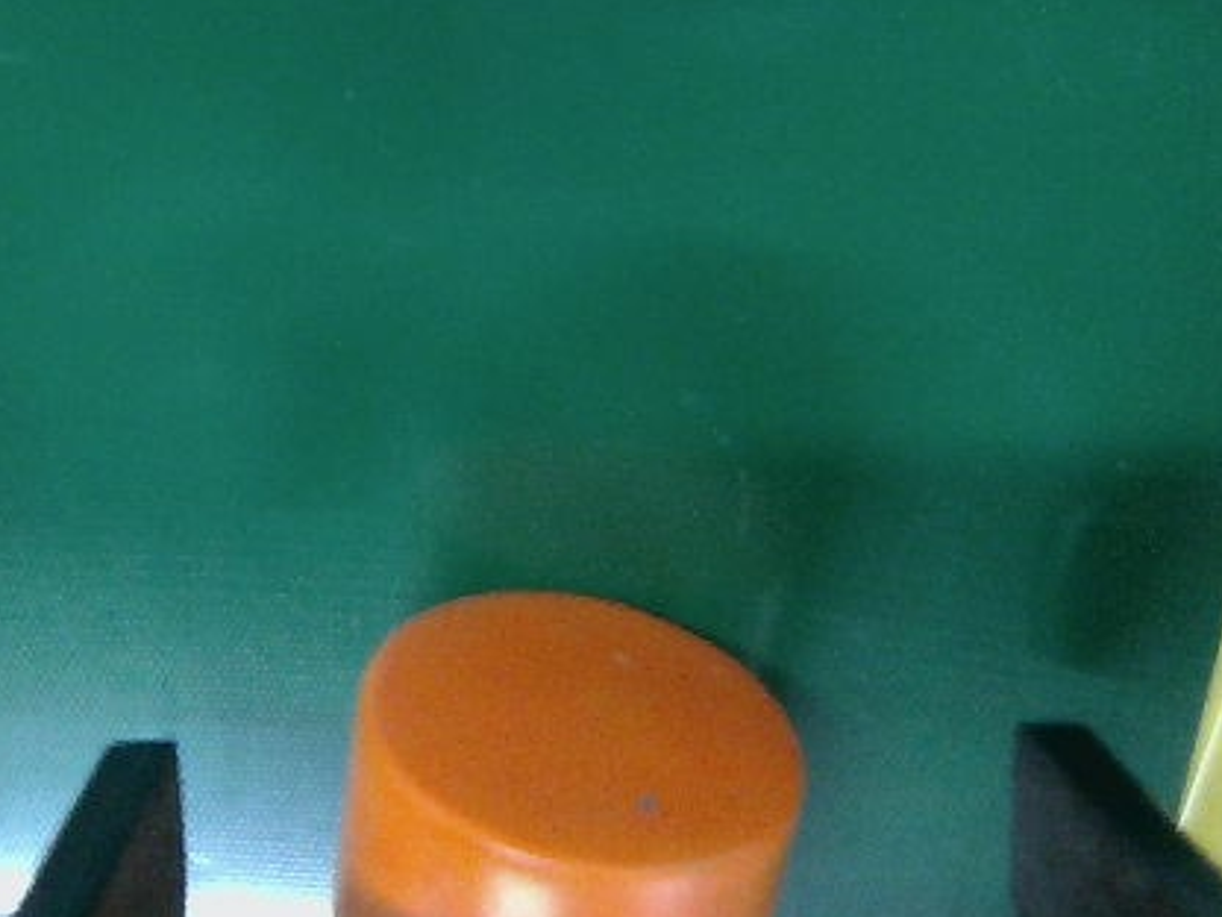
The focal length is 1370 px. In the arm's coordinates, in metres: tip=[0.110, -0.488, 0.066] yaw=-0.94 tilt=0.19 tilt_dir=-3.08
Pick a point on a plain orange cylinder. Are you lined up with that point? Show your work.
Plain orange cylinder: pixel (577, 797)
Where the gripper would land: (588, 755)
Offset right in the picture: about 0.000 m
Offset up in the picture: about 0.016 m (measured in the arm's xy plane; from this camera angle, the point appears below the landing spot)
Picture right, in the arm's axes = (cos(yaw), sin(yaw)) = (cos(-0.94), sin(-0.94)) = (0.590, -0.808)
Picture up, in the arm's axes = (-sin(yaw), cos(yaw)) = (0.808, 0.590)
Move = offset right * picture right + offset up * picture up = 0.000 * (0.590, -0.808) + 0.016 * (0.808, 0.590) = (0.013, 0.009) m
Target = tip + move = (0.110, -0.488) + (0.013, 0.009) = (0.123, -0.479) m
Length of the move = sqrt(0.013^2 + 0.009^2) = 0.016 m
Lined up (within 0.02 m)? 0.016 < 0.02, so yes
